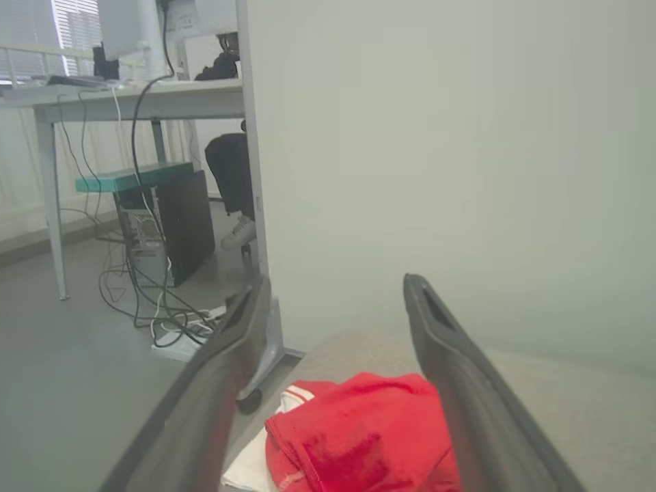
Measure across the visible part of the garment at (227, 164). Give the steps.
Physical size ≈ 34.4 cm
Edges: (224, 135), (233, 212)
Apparent size = √((233 − 224)² + (212 − 135)²) = 78 px
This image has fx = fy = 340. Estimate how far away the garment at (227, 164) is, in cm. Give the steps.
Distance = focal length × physical size / apparent size = 340 × 34.4 / 78 = 149.9 cm
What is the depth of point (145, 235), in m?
1.40
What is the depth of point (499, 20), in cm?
53.1
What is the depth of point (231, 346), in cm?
7.6
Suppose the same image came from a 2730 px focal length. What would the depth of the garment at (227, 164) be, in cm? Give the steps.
Distance = focal length × physical size / apparent size = 2730 × 34.4 / 78 = 1204.0 cm
